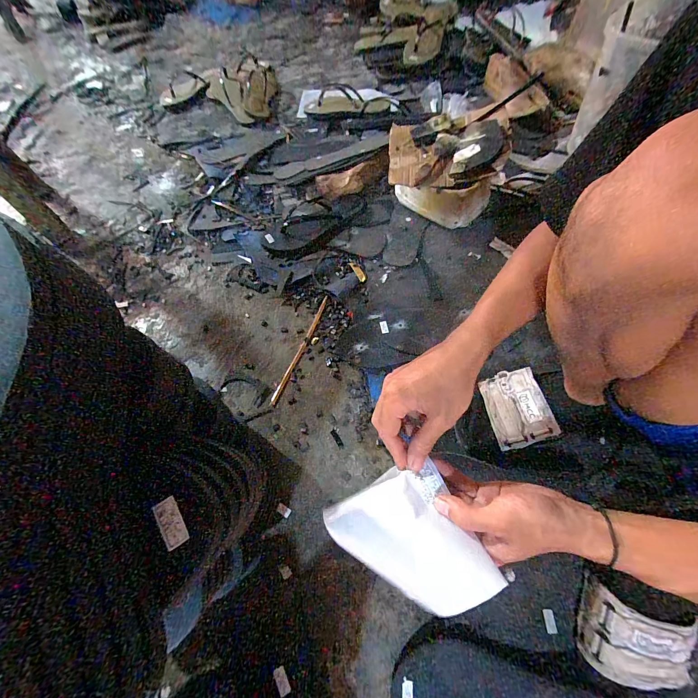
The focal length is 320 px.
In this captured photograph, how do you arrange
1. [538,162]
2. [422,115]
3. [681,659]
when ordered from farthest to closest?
1. [422,115]
2. [538,162]
3. [681,659]

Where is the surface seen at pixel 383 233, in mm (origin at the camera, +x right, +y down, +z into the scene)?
(72, -242, 676)

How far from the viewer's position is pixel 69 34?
108.4 cm

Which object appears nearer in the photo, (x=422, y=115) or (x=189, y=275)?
(x=189, y=275)

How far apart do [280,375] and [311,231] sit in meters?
0.308

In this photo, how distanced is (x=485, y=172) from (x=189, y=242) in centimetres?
61.8

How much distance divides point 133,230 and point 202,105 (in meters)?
0.446

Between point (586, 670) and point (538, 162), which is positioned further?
point (538, 162)

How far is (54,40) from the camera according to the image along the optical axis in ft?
3.514

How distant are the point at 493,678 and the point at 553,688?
0.209 feet

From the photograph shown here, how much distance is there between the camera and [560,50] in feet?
2.718

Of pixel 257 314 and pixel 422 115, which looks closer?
pixel 257 314

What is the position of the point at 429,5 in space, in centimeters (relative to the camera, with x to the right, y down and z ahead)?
(25.1, -107.4, 100.6)

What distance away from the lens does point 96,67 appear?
103.8 cm

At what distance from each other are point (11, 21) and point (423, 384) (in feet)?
5.680

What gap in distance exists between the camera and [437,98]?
0.896 m

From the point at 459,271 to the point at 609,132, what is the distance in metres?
0.379

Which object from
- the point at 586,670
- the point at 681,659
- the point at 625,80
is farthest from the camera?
the point at 625,80

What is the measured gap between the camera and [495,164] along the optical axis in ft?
1.857

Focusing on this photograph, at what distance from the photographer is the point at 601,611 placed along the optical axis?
0.361m

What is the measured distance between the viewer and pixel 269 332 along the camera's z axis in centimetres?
61.4

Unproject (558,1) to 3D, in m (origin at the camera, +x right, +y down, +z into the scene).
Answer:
(0.590, -0.981, 0.907)

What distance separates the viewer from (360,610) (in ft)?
1.396
